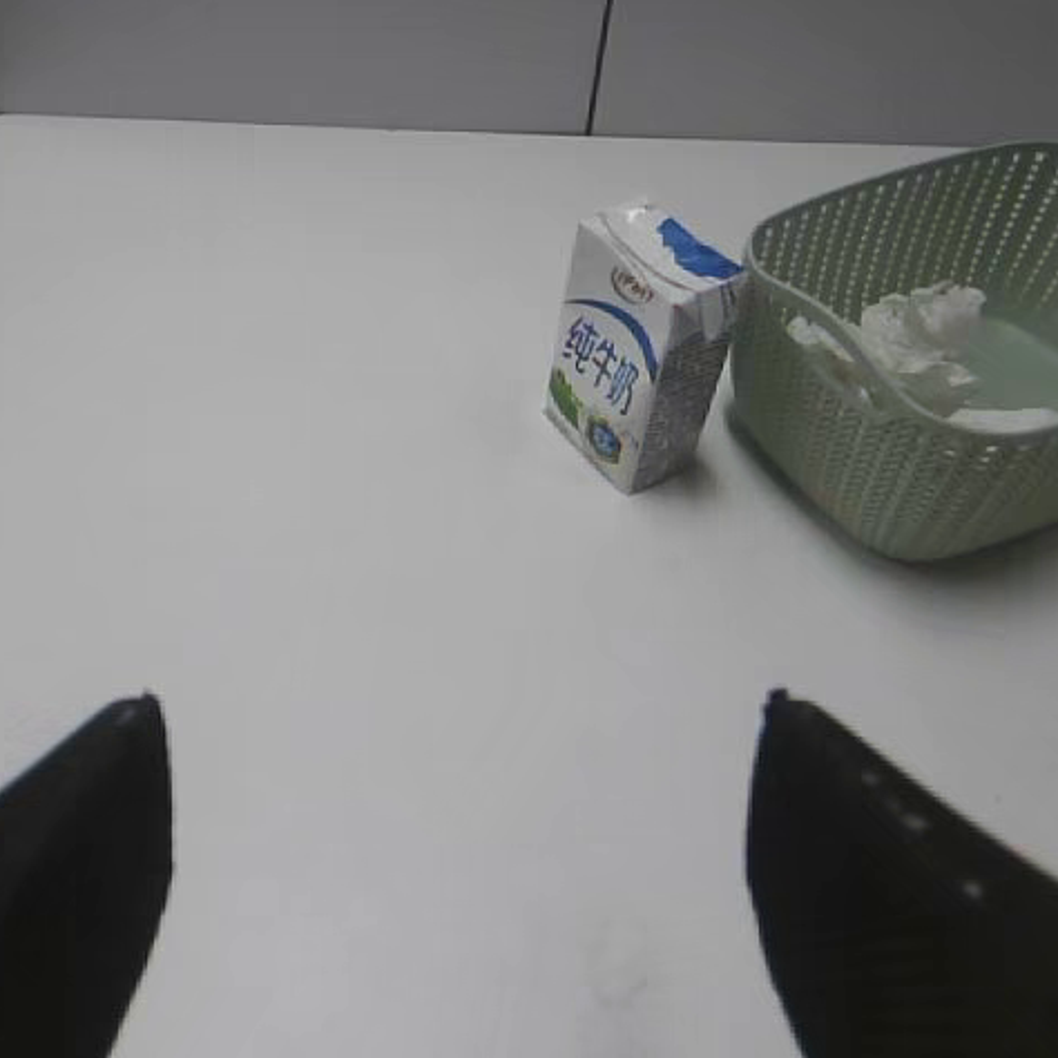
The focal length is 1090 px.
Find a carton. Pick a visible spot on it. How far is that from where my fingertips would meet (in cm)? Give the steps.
Where the fingertips would meet: pixel (453, 775), depth ≈ 12.0 cm
Carton: pixel (639, 347), depth ≈ 41.8 cm
Forward = object depth - fingertip depth = 41.8 - 12.0 = 29.8 cm
Right of the fingertips ≈ 7.6 cm
Down from the fingertips ≈ -8.5 cm
Straight-line distance = sqrt(forward^2 + right^2 + down^2) = sqrt(29.8^2 + 7.6^2 + (-8.5)^2) = 31.9 cm
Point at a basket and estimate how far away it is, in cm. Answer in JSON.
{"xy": [936, 369], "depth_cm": 46.3}
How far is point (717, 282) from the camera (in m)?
0.40
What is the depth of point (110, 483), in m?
0.47
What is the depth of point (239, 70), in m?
0.68
